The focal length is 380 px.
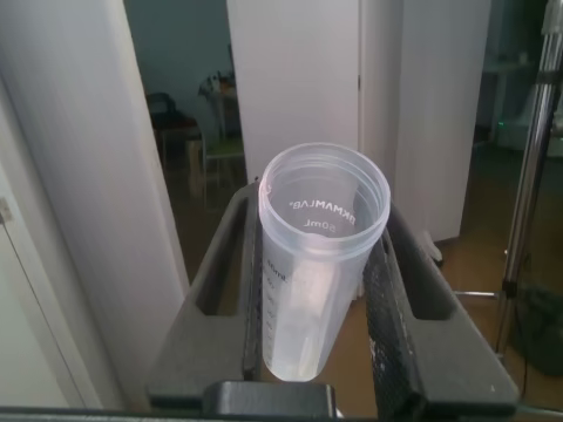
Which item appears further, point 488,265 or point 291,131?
point 488,265

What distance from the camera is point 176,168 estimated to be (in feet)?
10.06

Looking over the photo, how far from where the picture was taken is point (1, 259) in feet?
2.13

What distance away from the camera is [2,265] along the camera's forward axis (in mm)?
653

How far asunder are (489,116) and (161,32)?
2.73 meters

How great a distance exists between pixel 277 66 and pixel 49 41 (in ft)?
2.00

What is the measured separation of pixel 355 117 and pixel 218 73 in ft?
7.73

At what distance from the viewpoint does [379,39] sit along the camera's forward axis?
1.24 meters

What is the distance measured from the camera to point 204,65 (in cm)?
323.4

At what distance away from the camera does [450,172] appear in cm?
175.2

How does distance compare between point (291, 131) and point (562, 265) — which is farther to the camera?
point (562, 265)

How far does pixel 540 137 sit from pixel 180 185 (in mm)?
2582

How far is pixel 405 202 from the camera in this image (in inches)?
70.48

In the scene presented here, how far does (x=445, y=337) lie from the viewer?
0.07 m

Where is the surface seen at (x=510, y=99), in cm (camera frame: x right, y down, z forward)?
(179.7, -87.7, 298.0)

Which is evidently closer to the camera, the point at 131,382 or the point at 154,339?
the point at 154,339

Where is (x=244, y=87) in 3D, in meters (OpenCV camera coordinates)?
(-0.111, -0.370, 1.143)
